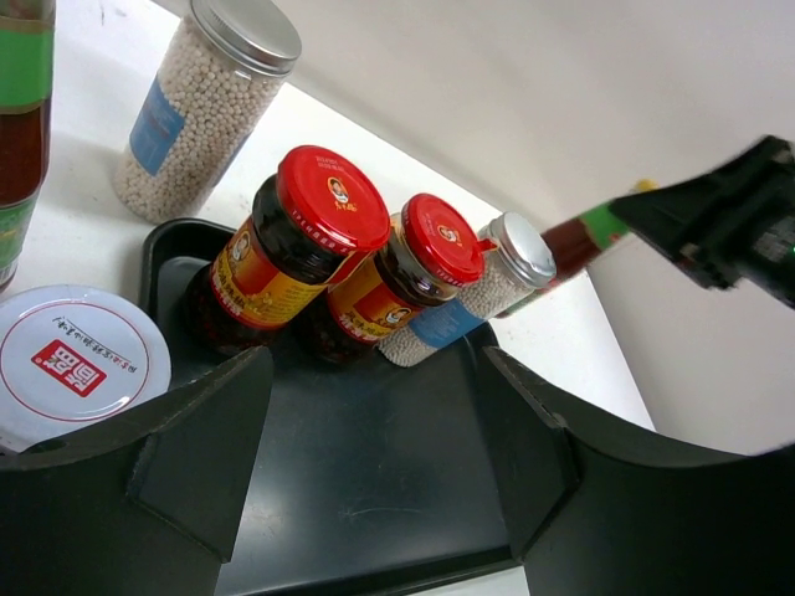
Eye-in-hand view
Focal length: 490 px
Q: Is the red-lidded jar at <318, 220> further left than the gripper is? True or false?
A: true
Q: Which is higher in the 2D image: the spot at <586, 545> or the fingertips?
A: the fingertips
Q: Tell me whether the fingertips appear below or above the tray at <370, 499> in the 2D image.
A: above
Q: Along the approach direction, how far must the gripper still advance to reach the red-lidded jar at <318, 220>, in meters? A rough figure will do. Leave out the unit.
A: 0.09
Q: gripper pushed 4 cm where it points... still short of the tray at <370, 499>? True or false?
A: false
